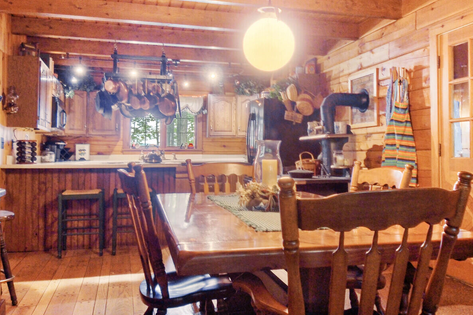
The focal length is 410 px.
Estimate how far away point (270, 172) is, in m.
2.159
